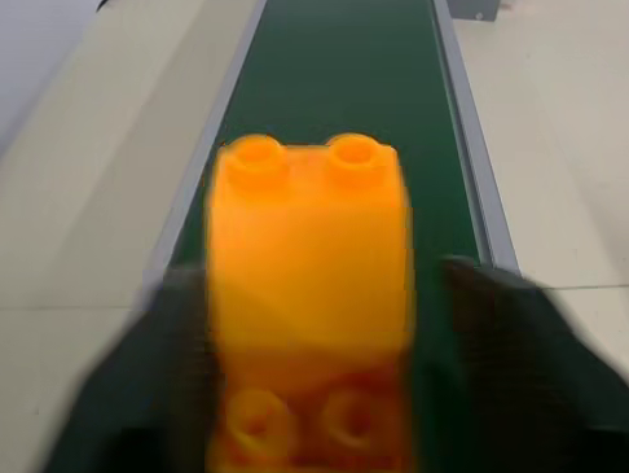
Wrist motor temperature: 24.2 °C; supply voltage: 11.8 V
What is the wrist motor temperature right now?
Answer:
24.2 °C
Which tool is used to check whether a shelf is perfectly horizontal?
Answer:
A spirit level
How far is the spot at (527, 193) from me, looking through this camera? Measure in millimetres. No need to be exact. Answer in a sentence.
Answer:
The distance between the camera and the spot at (527, 193) comes out to 253 mm.
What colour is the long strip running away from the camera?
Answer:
The long strip is dark green.
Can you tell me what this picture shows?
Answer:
It shows a blurry orange and yellow toy-brick-like object with round studs, held close to the camera above a green conveyor belt.
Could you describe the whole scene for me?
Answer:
A bright orange, studded toy-like piece fills the lower middle of the view, with dark, blurry gripper fingers on either side. Behind it, a green belt with grey metal edges stretches away across a pale tiled floor. Part of a grey object is visible near the top edge.
